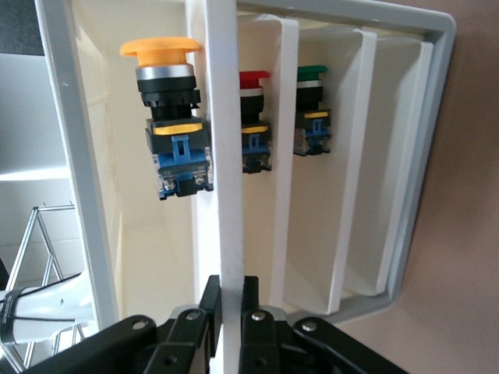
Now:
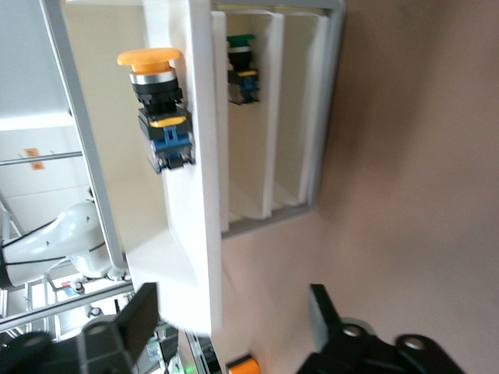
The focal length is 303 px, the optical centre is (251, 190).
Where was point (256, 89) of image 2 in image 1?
[327, 136]
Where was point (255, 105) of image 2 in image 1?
[324, 158]
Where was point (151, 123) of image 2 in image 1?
moved
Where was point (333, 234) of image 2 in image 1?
[432, 348]
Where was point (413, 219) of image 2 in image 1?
out of view
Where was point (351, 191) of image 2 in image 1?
[468, 287]
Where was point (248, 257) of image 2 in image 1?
hidden
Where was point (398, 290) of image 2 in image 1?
out of view
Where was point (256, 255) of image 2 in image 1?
hidden
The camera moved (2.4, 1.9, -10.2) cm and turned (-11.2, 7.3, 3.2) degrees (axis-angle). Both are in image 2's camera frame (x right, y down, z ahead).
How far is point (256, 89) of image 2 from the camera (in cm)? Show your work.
In image 1: (327, 136)
Lens distortion: small
With the camera's turn undone = (327, 136) rotated by (11.2, -7.3, -3.2) degrees = (285, 71)
Parallax in x = 285 − 256 = 29 px
Pixels from centre = 285 − 251 = 34 px
Depth = (focal length × move right − pixels from centre × move ahead) / parallax = (303 × 2.4 − 34 × (-10.2)) / 29 = (727.2 − (-346.8)) / 29 = 1074 / 29 = 37.0 cm
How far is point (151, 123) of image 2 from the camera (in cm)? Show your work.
In image 1: it moved, so can't triangulate
Estimated depth ≈ 19.8 cm
